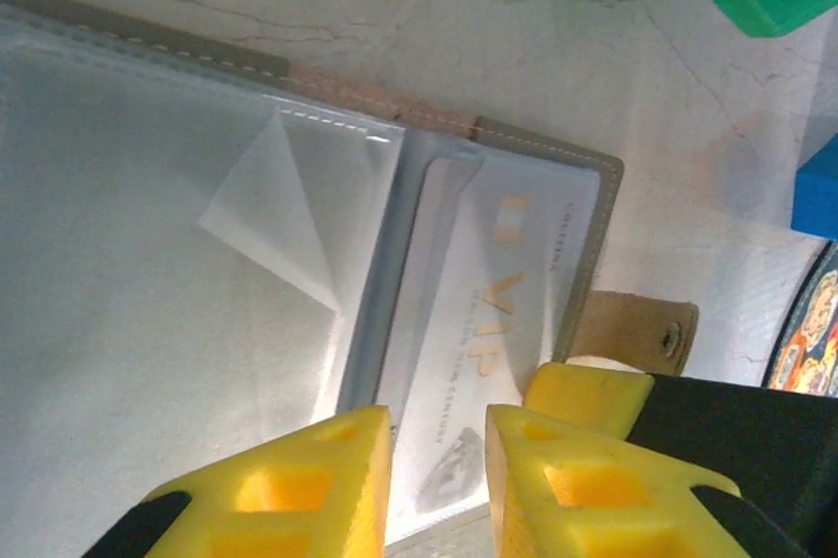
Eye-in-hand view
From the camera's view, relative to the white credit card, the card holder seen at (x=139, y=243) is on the left.
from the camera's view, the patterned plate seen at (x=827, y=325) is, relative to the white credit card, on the right.
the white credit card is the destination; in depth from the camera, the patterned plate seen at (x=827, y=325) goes closer
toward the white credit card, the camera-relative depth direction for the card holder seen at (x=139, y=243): farther
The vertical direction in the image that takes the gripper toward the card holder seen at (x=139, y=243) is up.
